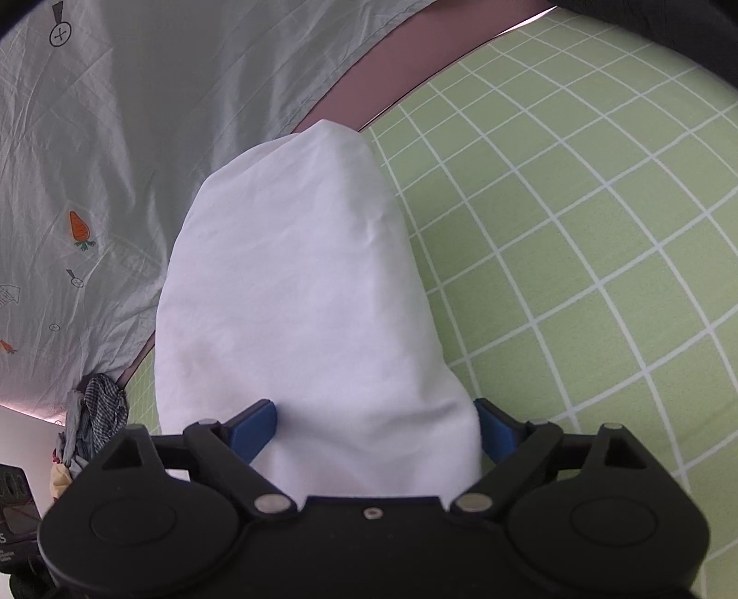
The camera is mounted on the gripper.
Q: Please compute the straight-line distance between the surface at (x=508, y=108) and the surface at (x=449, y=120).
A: 0.053 m
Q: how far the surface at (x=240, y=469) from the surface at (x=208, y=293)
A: 0.116 m
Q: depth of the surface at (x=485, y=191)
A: 0.195 m
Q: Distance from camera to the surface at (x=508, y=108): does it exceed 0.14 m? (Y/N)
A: Y
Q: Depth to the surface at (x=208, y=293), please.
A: 0.156 m
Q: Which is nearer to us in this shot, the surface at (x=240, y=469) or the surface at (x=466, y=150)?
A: the surface at (x=240, y=469)
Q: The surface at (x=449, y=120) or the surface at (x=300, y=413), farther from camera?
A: the surface at (x=449, y=120)
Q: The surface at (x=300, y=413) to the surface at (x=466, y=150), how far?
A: 0.203 m
